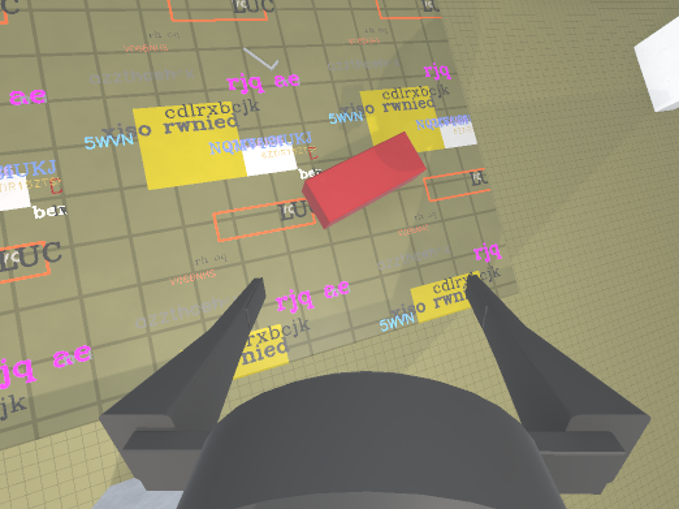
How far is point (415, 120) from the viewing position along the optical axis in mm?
403

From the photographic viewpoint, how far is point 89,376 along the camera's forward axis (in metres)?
0.299

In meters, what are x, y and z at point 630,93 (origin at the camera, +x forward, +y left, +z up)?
(1.625, -1.518, 0.838)

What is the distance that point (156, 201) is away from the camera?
0.329m

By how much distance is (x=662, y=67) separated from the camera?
1.574 m

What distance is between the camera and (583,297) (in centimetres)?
139.4

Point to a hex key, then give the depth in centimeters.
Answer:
(262,60), 36.8 centimeters

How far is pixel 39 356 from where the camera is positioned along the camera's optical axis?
29.3 centimetres

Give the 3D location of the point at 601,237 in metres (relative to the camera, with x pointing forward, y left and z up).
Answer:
(1.460, -1.219, 0.078)

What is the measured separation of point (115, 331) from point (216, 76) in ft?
0.907

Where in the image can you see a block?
(362, 178)

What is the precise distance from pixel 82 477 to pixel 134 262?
1025 millimetres

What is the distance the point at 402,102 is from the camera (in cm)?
40.3

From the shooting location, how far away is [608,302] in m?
1.419

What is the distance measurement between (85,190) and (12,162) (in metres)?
0.062

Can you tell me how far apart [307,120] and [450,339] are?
1091mm
